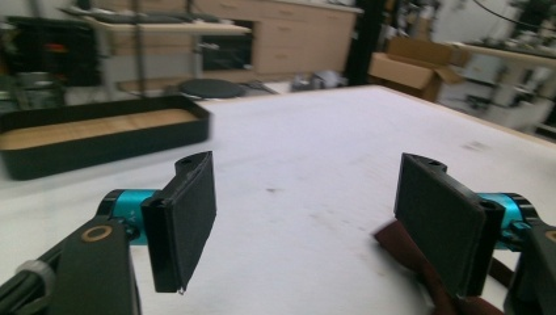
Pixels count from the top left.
how about the spot at [299, 277], is it farther than 15 centimetres from the camera
yes

Where along the depth axis is the spot at [498, 286], counting from the camera?
20 centimetres

depth check: the spot at [8, 198] vs the spot at [428, 289], which is farther
the spot at [8, 198]

Compute the depth of the spot at [245, 171] in camera coordinates.
30 centimetres

